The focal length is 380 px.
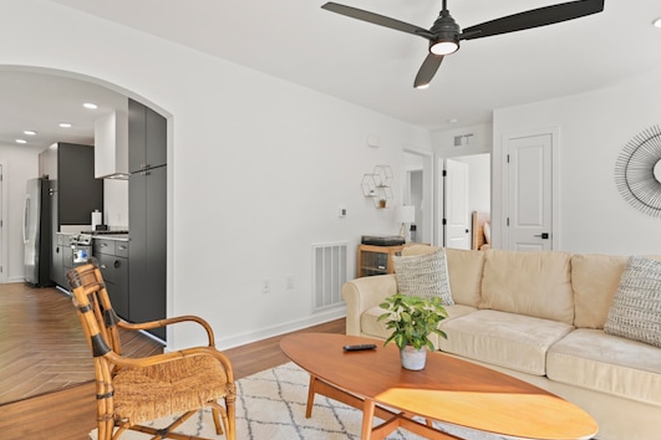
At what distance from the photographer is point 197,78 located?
3165mm

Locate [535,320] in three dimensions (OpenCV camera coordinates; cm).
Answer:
(136, 66, 247)

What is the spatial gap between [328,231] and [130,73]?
92.0 inches

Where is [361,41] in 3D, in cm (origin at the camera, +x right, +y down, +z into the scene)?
(24, -137, 296)

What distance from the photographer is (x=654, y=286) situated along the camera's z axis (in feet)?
6.60

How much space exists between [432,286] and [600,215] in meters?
2.49

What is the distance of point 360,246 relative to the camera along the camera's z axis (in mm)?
4587

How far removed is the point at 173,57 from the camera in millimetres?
3033

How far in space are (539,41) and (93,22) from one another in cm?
321

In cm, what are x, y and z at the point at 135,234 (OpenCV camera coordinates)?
(-186, 14, 370)

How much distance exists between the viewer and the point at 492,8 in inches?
97.1

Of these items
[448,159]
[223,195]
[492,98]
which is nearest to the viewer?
[223,195]

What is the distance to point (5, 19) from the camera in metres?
2.30

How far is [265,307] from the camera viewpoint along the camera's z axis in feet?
11.8

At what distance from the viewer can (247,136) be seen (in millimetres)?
3482

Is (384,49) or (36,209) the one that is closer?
(384,49)

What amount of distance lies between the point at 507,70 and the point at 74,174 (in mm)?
6229

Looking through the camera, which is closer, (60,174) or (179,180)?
(179,180)

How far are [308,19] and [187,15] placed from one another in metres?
0.81

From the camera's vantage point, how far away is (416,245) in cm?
340

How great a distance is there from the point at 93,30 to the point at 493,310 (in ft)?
11.1

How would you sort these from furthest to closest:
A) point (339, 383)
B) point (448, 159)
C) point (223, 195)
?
point (448, 159)
point (223, 195)
point (339, 383)

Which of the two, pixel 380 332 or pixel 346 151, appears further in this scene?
pixel 346 151
